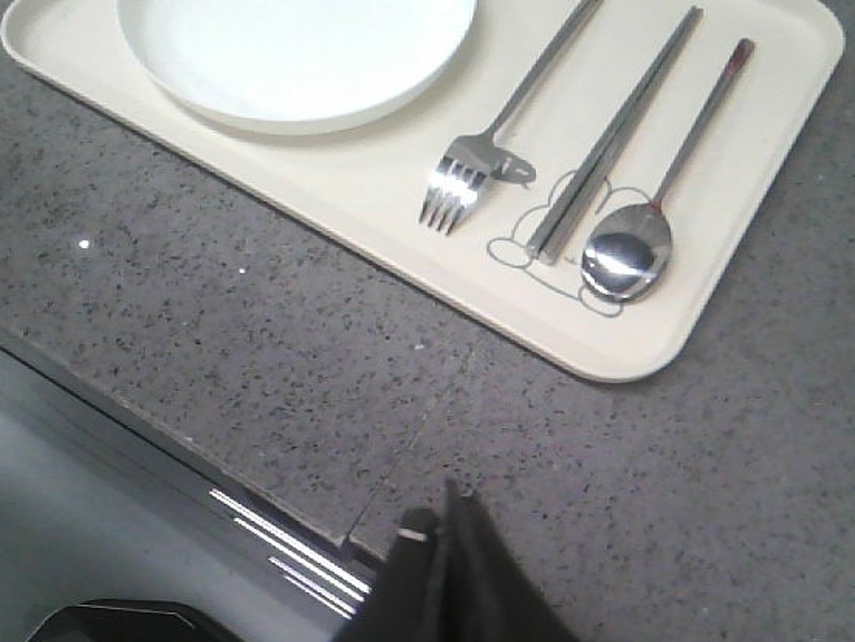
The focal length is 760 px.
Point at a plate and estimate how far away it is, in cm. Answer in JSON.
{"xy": [262, 65], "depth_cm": 39.0}
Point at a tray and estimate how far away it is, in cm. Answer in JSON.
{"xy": [355, 182], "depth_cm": 36.4}
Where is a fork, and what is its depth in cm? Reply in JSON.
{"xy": [473, 158], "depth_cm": 35.6}
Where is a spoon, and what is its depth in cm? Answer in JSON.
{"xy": [628, 251], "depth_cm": 33.8}
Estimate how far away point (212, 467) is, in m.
0.31
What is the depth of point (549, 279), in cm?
34.3
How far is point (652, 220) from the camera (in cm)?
34.0
